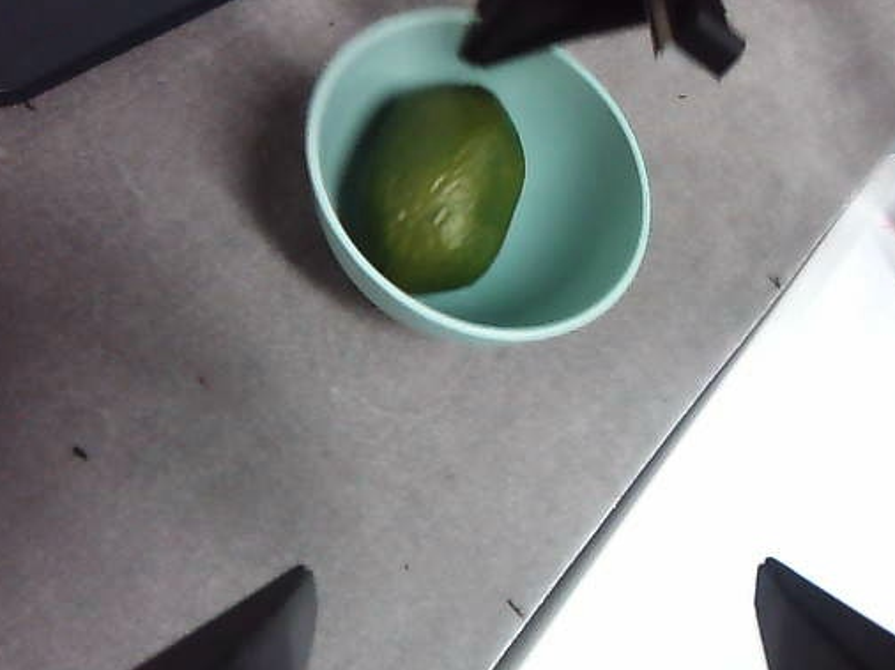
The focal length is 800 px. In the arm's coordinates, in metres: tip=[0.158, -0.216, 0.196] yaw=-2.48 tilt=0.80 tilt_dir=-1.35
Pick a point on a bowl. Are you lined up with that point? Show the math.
Bowl: pixel (596, 232)
Spot straight below the gripper: (335, 644)
Error right in the picture ≈ 0.079 m
Error up in the picture ≈ 0.152 m
Picture right, in the arm's axes = (cos(yaw), sin(yaw)) = (cos(-2.48), sin(-2.48)) = (-0.789, -0.614)
Picture up, in the arm's axes = (-sin(yaw), cos(yaw)) = (0.614, -0.789)
Move = error right × picture right + error up × picture up = 0.079 × (-0.789, -0.614) + 0.152 × (0.614, -0.789) = (0.031, -0.168) m
Target = tip + move = (0.158, -0.216) + (0.031, -0.168) = (0.189, -0.384) m
Distance to move = √(0.031² + (-0.168)²) = 0.171 m
Lined up (within 0.02 m)? 0.171 ≥ 0.02, so no
